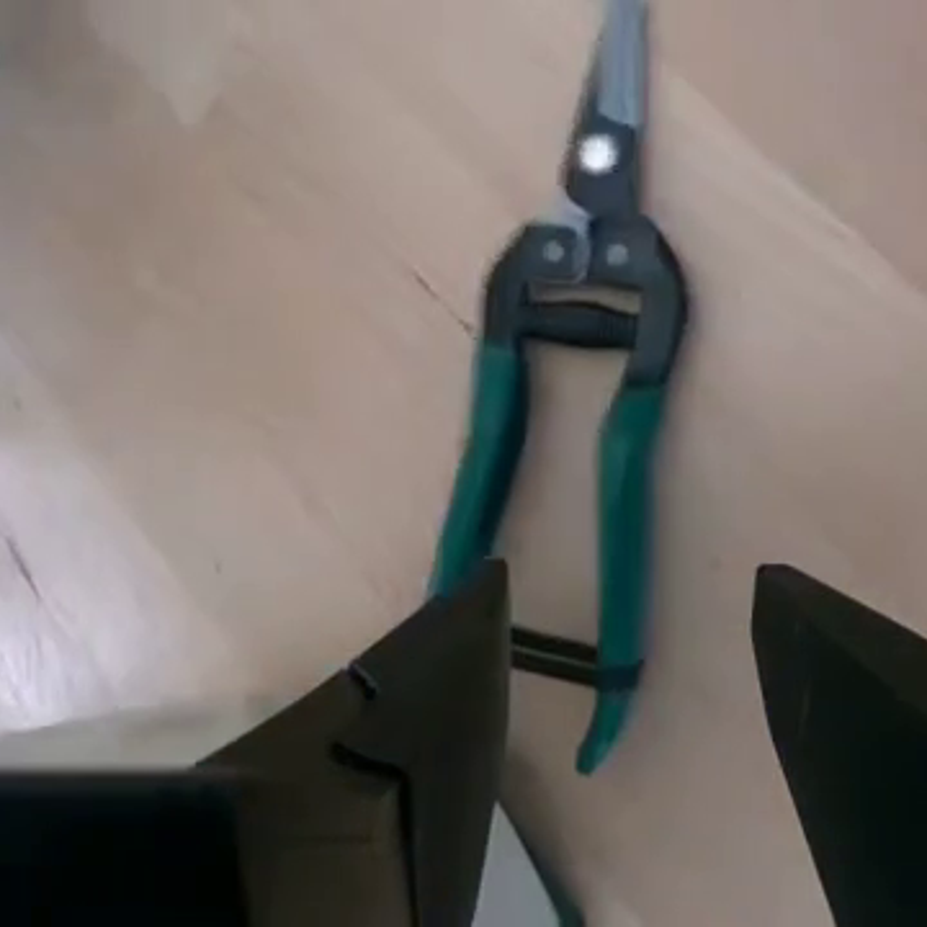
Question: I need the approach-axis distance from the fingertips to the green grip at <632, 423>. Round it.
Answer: 7 cm

